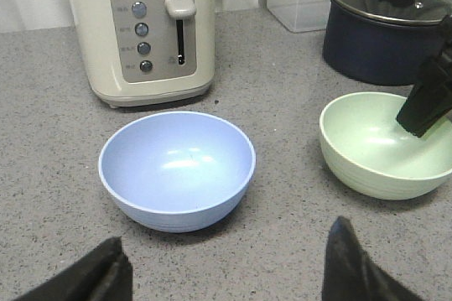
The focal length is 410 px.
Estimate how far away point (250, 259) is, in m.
0.347
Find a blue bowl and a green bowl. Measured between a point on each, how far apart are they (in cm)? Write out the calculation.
Blue bowl: at (177, 168), depth ≈ 40.7 cm
Green bowl: at (387, 163), depth ≈ 43.7 cm
Gap across the image ≈ 21.9 cm
Depth gap = 43.7 - 40.7 = 3.0 cm
Total distance = √(gap across the image² + depth gap²) = √(21.9² + 3.0²) = 22.1 cm
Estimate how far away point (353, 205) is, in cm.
39.5
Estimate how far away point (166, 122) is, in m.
0.403
